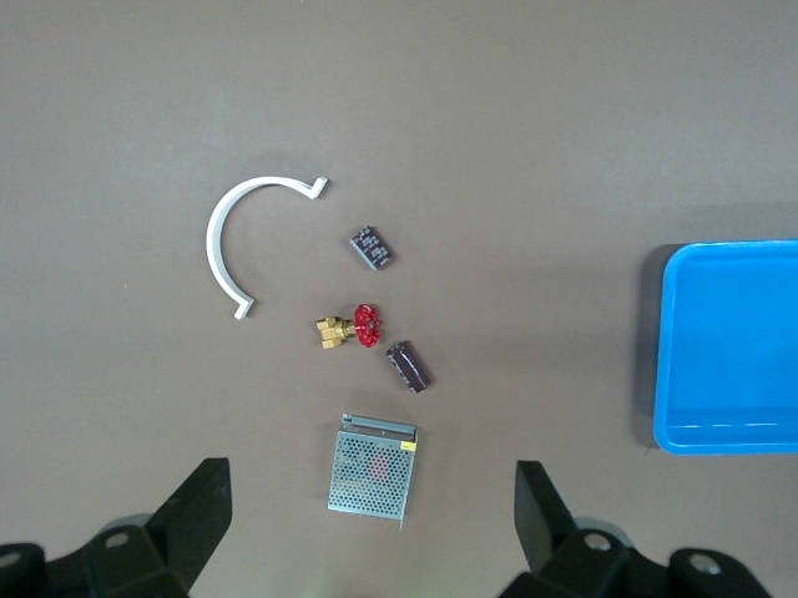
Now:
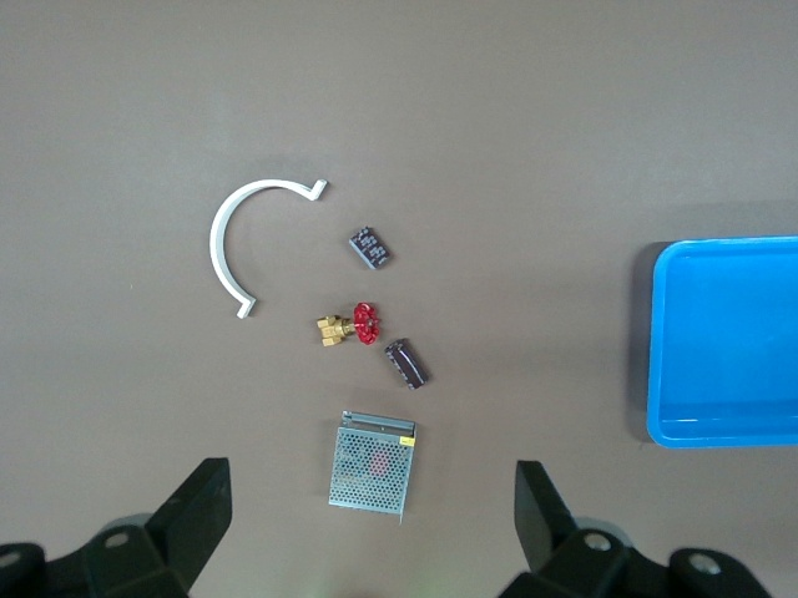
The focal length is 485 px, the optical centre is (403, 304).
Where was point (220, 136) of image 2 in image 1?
[216, 131]
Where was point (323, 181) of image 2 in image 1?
[324, 178]
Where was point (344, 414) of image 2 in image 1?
[344, 417]
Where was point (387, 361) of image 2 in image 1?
[388, 364]
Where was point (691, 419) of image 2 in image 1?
[697, 425]
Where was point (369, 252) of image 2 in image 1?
[371, 252]
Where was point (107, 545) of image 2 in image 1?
on the gripper
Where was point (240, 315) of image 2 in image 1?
[237, 316]
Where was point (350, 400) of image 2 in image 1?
[351, 403]
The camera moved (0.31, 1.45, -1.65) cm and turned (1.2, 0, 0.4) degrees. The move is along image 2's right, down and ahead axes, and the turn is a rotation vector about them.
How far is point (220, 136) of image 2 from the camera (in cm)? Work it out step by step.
Same point in image 1: (216, 131)
Lens distortion: small
Corrected for the turn = (216, 131) rotated by (-1.2, 0, -0.4) degrees = (216, 144)
Shift in y = 144 - 136 = 8 px, too small to triangulate
Estimated depth ≈ 59.1 cm
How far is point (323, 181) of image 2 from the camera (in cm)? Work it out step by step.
Same point in image 1: (324, 178)
Lens distortion: small
Corrected for the turn = (324, 178) rotated by (-1.2, 0, -0.4) degrees = (324, 189)
Shift in y = 189 - 181 = 8 px, too small to triangulate
Estimated depth ≈ 59.5 cm
